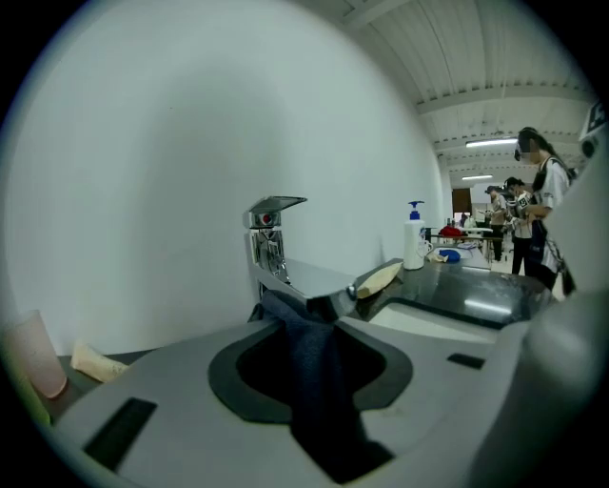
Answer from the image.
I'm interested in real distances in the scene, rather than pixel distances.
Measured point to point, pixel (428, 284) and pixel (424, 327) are 5.3in apart.
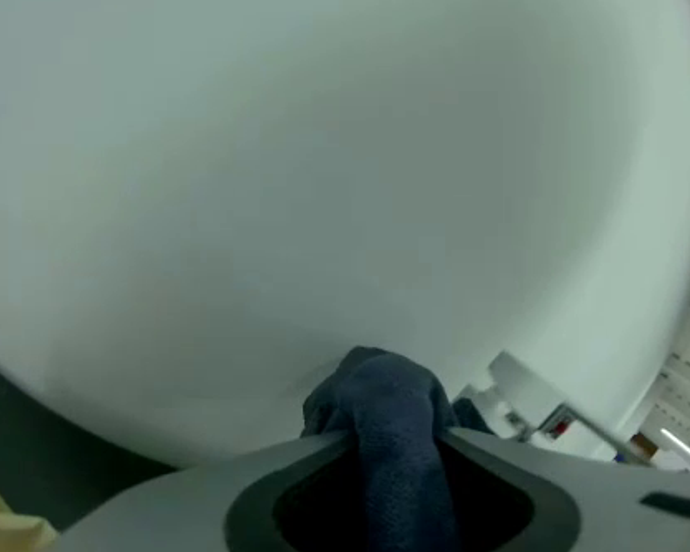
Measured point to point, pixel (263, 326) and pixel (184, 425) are 3.4in apart.
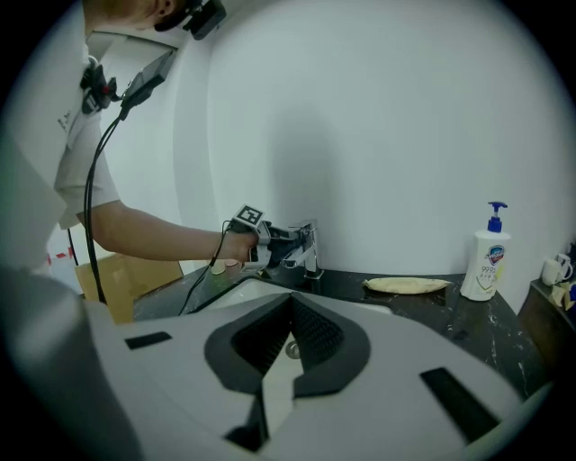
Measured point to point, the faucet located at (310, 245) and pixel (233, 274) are 12.8in apart.
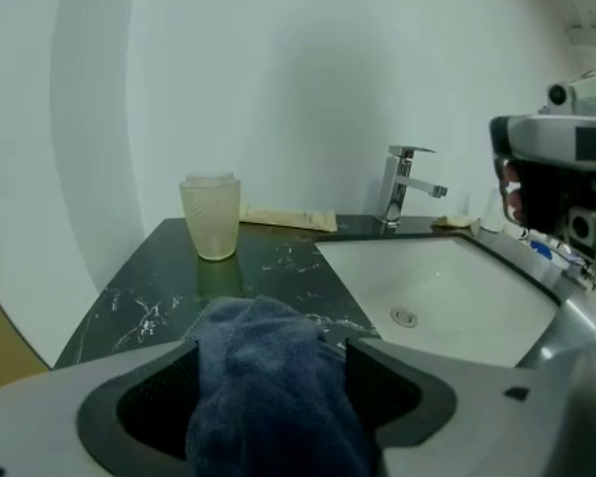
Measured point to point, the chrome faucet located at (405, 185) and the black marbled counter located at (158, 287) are 18.1in apart.
